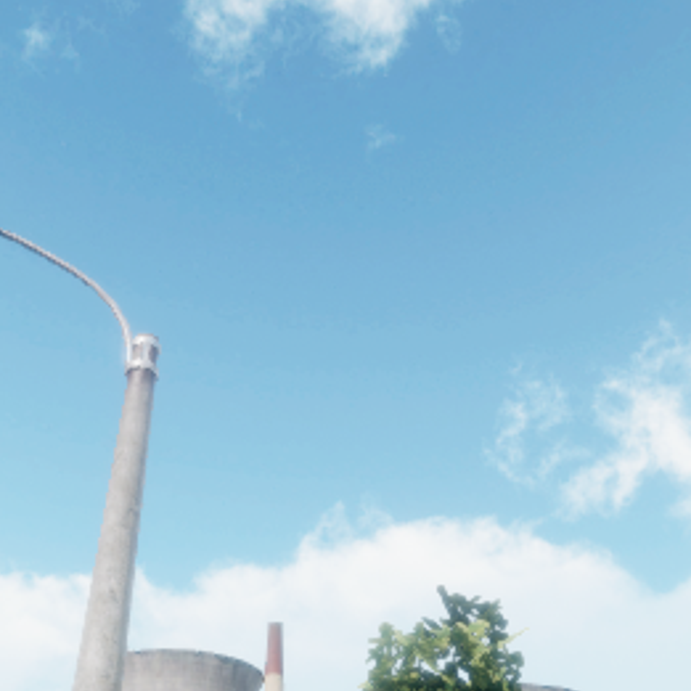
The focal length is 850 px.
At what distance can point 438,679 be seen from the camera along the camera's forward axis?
1204cm

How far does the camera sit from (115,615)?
609 cm

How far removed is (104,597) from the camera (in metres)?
6.16

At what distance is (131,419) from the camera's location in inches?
286

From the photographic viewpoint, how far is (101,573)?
20.7 ft
